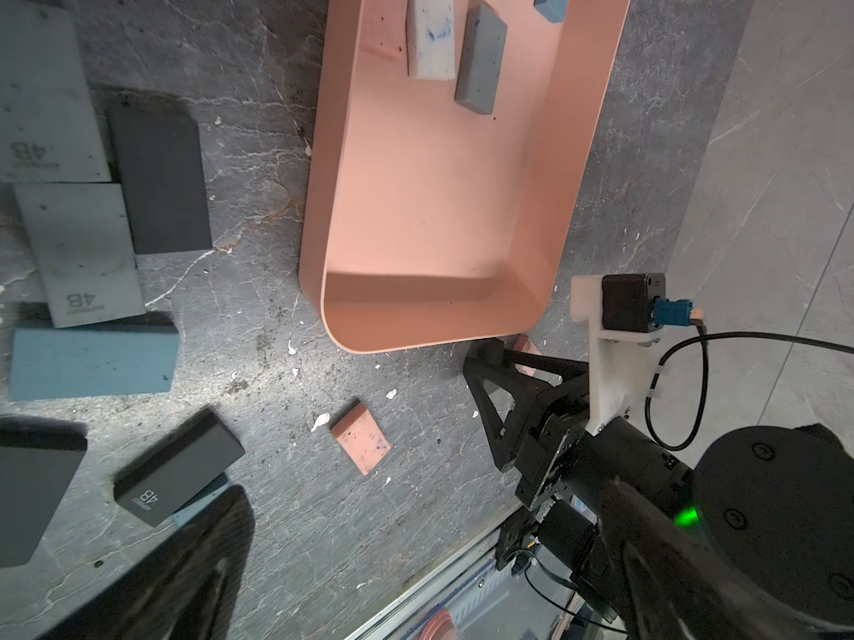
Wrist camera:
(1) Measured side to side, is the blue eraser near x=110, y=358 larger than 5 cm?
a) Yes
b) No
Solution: b
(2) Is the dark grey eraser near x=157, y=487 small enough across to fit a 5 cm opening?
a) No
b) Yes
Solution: b
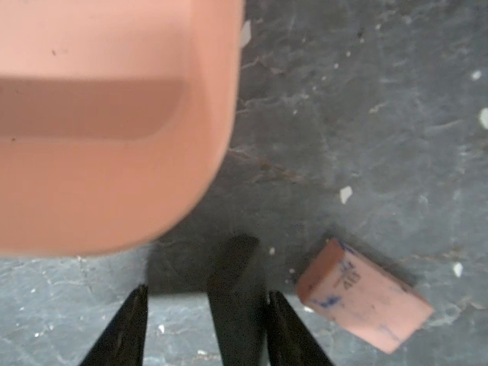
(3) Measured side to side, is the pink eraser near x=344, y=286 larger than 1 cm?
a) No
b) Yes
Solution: b
